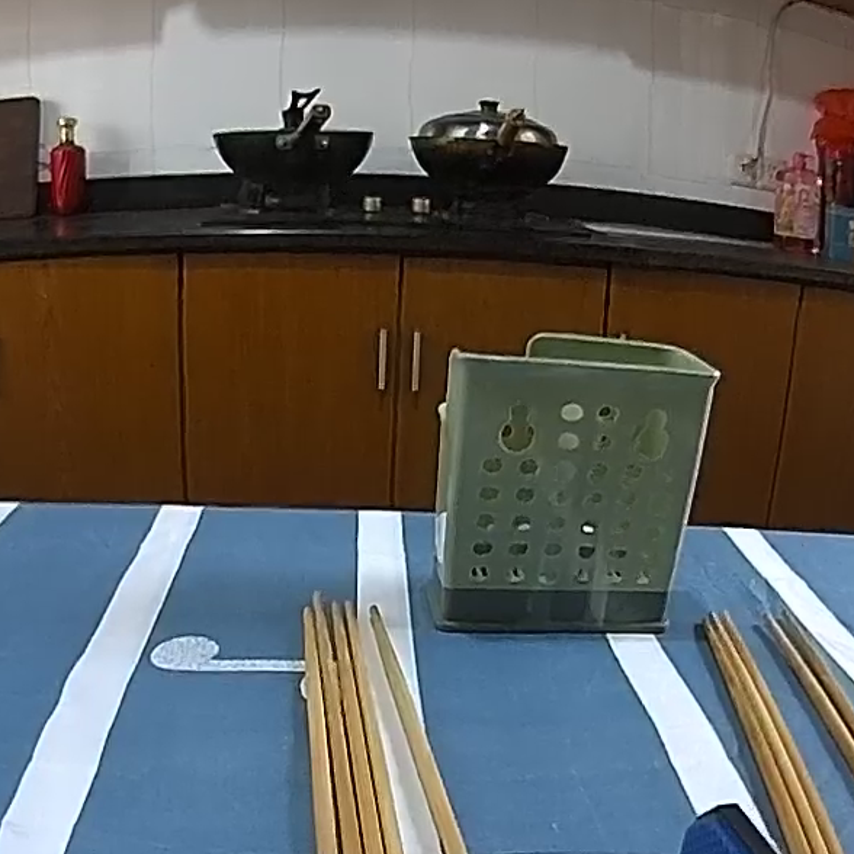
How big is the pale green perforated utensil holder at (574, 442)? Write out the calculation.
Physical span ≈ 15.6 cm
Opposite edges: (567, 629), (582, 335)
Apparent span = √((582 - 567)² + (629 - 335)²) = 294 px
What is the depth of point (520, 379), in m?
0.40
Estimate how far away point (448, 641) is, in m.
0.45
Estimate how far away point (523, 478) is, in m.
0.42
